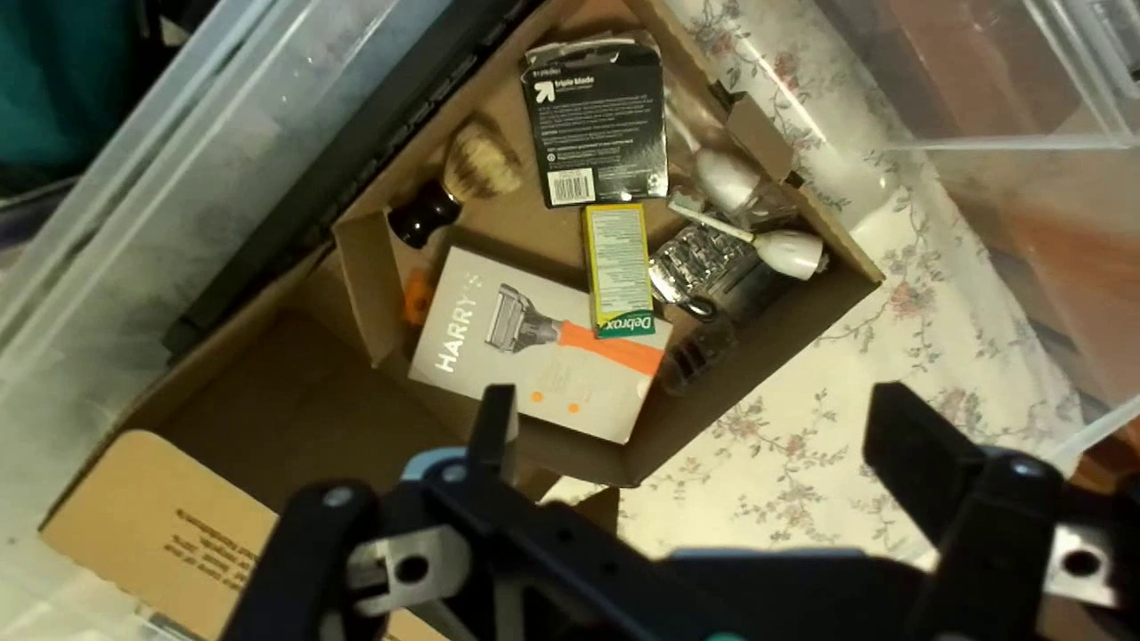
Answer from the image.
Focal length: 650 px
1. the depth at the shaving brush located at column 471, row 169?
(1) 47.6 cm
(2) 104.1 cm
1
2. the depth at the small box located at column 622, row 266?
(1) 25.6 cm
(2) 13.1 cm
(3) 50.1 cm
3
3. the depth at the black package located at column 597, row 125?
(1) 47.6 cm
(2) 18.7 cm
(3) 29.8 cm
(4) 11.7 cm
1
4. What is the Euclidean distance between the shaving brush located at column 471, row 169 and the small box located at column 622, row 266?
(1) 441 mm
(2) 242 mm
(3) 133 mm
3
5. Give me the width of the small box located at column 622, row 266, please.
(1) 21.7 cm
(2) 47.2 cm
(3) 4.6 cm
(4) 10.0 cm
3
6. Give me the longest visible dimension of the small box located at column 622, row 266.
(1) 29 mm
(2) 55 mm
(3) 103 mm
3
